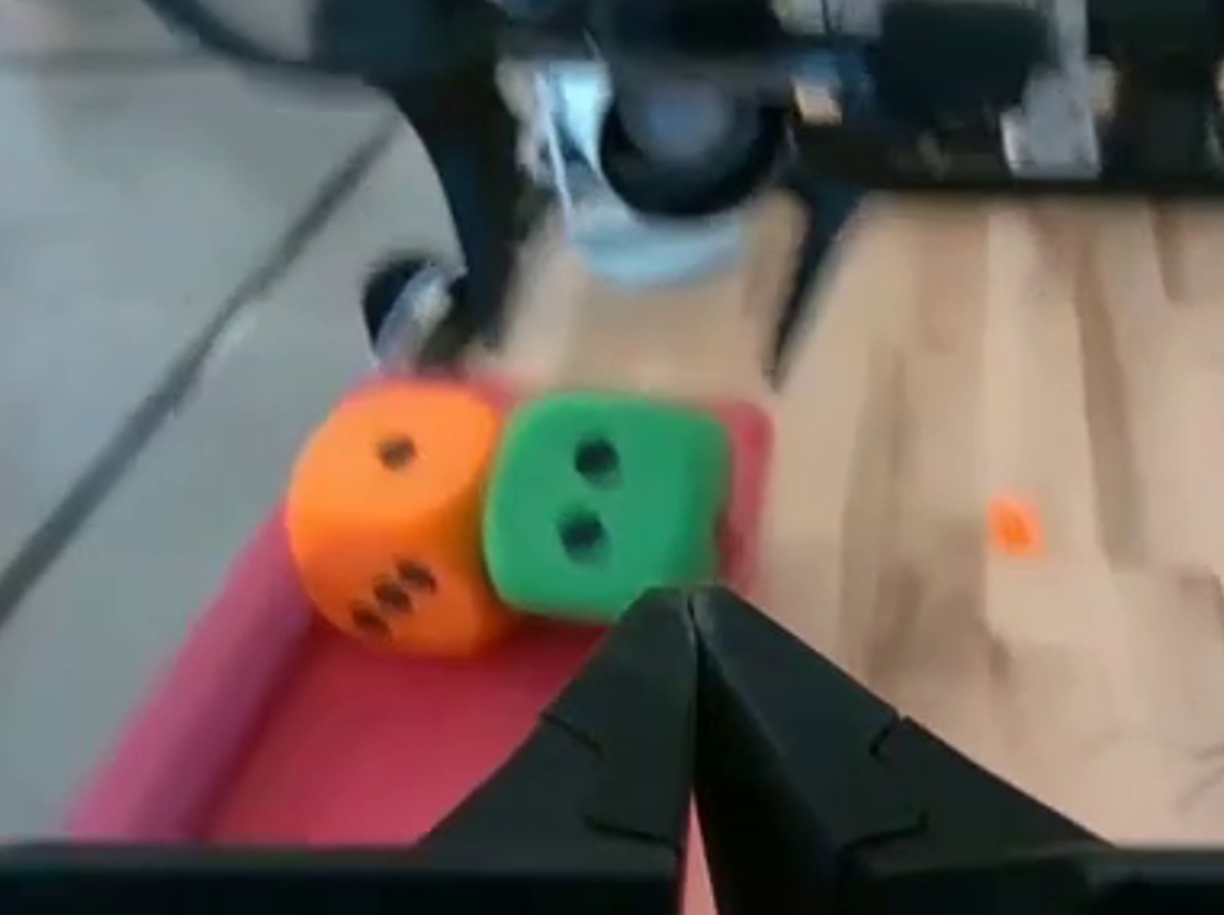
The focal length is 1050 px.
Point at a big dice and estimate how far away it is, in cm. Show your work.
Pixel: (396, 463)
Opposite edges: (387, 387), (404, 649)
Span in the image = √((404 − 387)² + (649 − 387)²) = 263 px
Real span ≈ 10.6 cm
Depth = focal length × real span ÷ span in the image = 1050 × 10.6 ÷ 263 = 42.3 cm
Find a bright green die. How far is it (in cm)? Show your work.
Pixel: (618, 463)
Opposite edges: (490, 492), (716, 525)
Span in the image = √((716 − 490)² + (525 − 492)²) = 228 px
Real span ≈ 8.2 cm
Depth = focal length × real span ÷ span in the image = 1050 × 8.2 ÷ 228 = 37.8 cm
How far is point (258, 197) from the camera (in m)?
2.610
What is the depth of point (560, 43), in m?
0.274
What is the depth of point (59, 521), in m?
1.834
